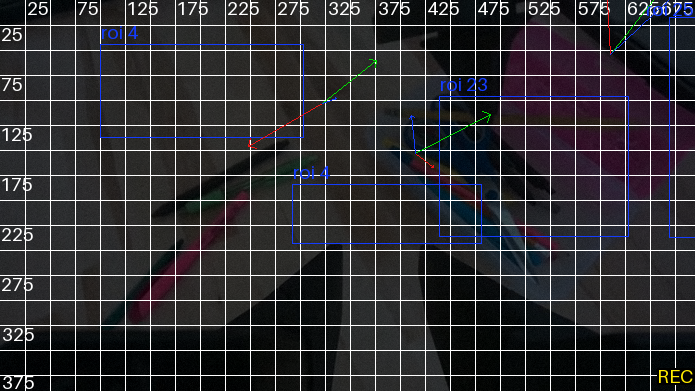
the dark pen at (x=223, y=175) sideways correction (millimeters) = 132 to the left
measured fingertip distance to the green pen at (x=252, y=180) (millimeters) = 253
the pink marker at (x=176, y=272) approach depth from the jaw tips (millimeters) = 156
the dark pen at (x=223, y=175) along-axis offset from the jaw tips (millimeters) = 230
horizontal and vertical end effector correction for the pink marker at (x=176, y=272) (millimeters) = 154 to the left / 105 down
